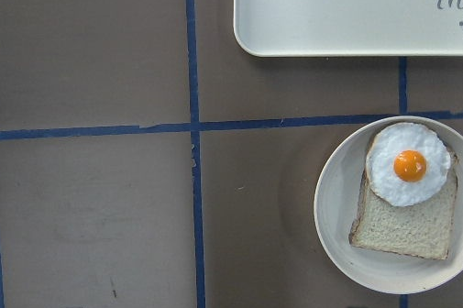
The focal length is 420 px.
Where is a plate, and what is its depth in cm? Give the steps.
Position in the image: (387, 272)
Edge pixels: (391, 117), (391, 292)
Size in pixels = 292 - 117 = 175 px
Physical size ≈ 19.8 cm
Distance from the camera = focal length * physical size / size in pixels = 420 * 19.8 / 175 = 47.5 cm
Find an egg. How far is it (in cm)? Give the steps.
Position in the image: (407, 159)
Edge pixels: (385, 199), (428, 129)
Size in pixels = sqrt((428 - 385)^2 + (199 - 129)^2) = 82 px
Physical size ≈ 9.0 cm
Distance from the camera = focal length * physical size / size in pixels = 420 * 9.0 / 82 = 46.1 cm
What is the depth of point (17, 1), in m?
0.481
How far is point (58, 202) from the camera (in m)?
0.497
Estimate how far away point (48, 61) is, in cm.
48.6
